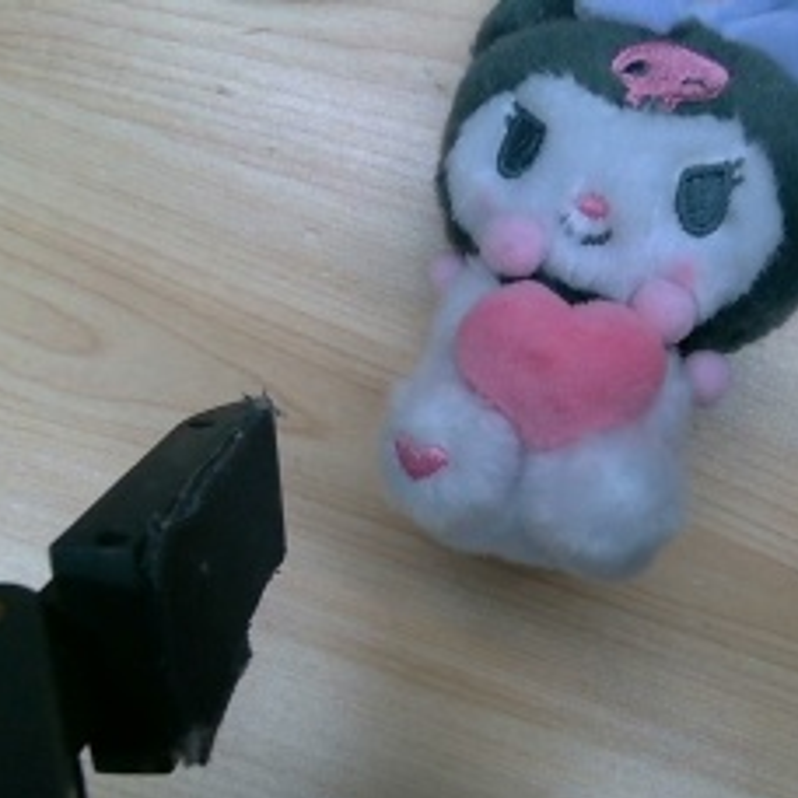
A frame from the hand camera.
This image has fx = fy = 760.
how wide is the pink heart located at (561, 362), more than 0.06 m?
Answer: no
